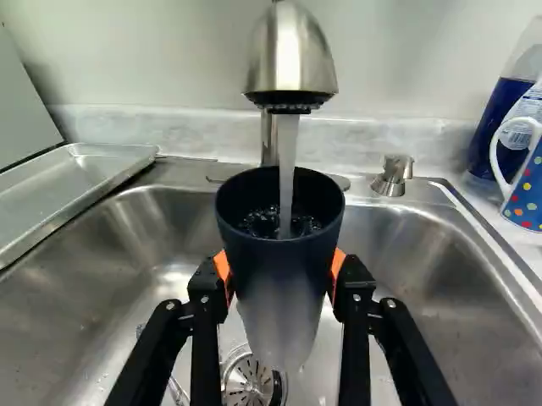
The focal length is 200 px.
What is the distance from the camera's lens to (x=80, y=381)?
0.910ft

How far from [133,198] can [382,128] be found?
457 mm

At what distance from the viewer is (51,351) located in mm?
245

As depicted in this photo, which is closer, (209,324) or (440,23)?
(209,324)

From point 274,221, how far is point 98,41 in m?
0.52

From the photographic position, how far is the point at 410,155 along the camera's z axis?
38.3cm

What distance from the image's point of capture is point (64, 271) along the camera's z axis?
0.878 feet

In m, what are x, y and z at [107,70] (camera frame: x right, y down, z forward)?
(-0.345, -0.281, 0.399)

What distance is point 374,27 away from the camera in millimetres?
309

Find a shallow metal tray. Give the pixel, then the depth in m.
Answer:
[68, 181], 0.438 m

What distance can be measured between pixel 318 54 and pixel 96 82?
547mm

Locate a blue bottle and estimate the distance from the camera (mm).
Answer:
(495, 106), 276 mm

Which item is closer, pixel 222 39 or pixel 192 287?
pixel 192 287

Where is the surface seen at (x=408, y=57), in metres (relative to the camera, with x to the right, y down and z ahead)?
(0.213, -0.250, 0.325)

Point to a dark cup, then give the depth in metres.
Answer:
(282, 254), 0.087 metres

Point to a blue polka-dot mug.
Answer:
(527,187)

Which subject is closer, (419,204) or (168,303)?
(168,303)

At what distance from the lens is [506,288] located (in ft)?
0.67

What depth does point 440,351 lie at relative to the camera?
0.861 ft

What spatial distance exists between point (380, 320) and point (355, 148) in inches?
13.51

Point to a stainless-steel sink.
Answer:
[59, 313]

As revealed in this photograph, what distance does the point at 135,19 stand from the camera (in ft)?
1.12
